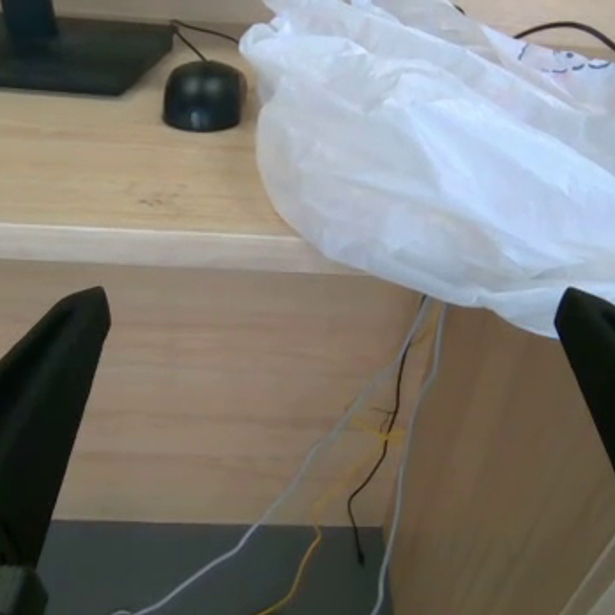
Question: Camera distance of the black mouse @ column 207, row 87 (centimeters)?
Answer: ~35.7 cm

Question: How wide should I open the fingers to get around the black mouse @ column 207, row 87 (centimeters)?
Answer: ~5.0 cm

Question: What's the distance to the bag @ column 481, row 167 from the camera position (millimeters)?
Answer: ~204 mm

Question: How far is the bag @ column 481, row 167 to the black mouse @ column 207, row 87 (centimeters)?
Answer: ~21.6 cm

